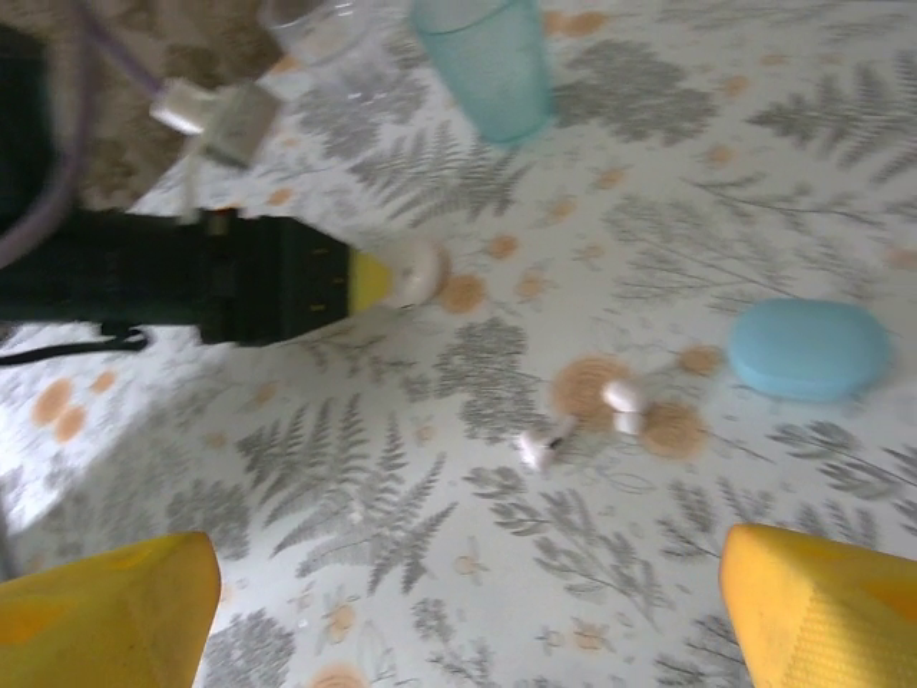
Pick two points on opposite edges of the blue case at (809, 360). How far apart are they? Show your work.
True span ~ 4.4 cm
Edges: (809, 300), (809, 402)
Span in pixels = 402 - 300 = 102 px
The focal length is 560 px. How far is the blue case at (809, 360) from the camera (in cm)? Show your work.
Depth = focal length * true span / span in pixels = 560 * 4.4 / 102 = 24.2 cm
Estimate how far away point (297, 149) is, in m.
0.496
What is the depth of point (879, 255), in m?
0.263
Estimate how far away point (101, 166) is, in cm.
59.6
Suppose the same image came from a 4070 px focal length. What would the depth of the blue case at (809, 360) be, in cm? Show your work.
Depth = focal length * true span / span in pixels = 4070 * 4.4 / 102 = 175.6 cm
